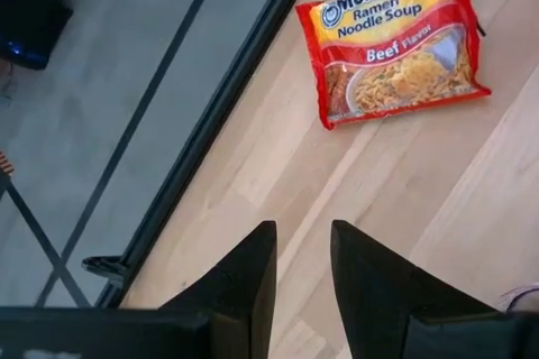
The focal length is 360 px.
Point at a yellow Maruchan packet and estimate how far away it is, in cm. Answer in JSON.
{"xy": [393, 38], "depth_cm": 29.2}
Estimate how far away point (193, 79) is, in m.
1.736
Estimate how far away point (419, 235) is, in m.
0.297
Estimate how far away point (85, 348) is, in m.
0.036
